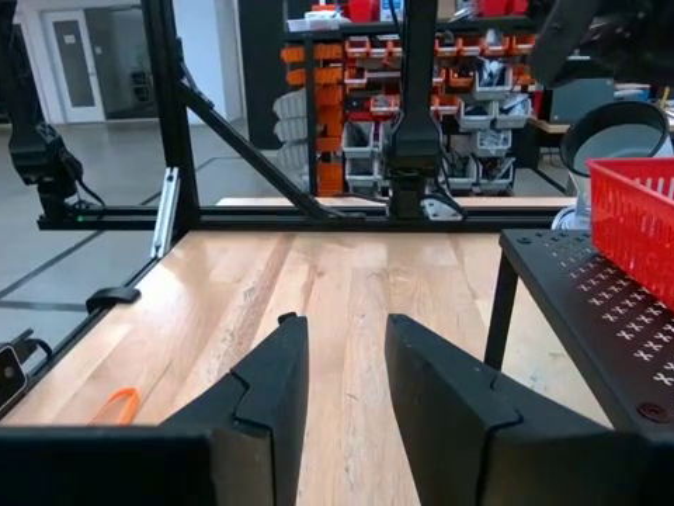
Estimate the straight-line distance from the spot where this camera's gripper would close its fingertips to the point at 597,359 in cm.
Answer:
15.3

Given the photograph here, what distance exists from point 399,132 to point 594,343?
0.493 m

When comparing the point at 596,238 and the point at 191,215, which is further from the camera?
the point at 191,215

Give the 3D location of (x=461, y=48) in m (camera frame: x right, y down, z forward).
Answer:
(0.543, -0.900, 2.052)

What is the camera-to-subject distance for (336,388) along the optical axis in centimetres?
39.1

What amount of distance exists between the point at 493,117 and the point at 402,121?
1.631m

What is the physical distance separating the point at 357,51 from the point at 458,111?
619 mm

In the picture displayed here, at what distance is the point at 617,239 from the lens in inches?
11.14

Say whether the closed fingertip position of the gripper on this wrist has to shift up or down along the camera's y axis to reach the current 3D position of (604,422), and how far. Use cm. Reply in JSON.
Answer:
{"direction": "down", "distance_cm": 10.9}

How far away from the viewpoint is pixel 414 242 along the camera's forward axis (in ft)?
2.253

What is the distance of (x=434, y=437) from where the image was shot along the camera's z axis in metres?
0.077

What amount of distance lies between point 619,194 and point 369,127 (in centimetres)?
233.6

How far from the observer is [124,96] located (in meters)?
4.951

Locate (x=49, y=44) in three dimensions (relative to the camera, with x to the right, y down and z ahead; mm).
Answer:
(-3095, -2248, 4644)

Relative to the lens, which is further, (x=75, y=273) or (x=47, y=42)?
(x=47, y=42)

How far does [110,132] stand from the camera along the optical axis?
5063mm

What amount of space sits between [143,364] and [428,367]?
40.5 centimetres

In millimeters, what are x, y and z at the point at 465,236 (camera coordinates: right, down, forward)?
(191, -24, 699)

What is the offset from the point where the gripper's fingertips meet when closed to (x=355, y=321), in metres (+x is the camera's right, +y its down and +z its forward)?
(0.017, 0.054, 0.380)

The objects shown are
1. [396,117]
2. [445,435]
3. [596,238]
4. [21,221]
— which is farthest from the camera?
[21,221]

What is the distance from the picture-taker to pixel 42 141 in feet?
2.249

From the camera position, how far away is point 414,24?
59.5cm

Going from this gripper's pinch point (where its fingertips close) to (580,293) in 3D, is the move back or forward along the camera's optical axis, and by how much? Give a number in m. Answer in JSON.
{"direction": "forward", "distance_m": 0.153}

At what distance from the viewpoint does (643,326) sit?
0.759 feet

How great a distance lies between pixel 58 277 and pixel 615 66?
2.797 meters

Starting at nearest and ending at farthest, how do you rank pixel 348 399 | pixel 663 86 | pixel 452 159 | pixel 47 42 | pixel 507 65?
pixel 663 86
pixel 348 399
pixel 507 65
pixel 452 159
pixel 47 42

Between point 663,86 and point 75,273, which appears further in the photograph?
point 75,273
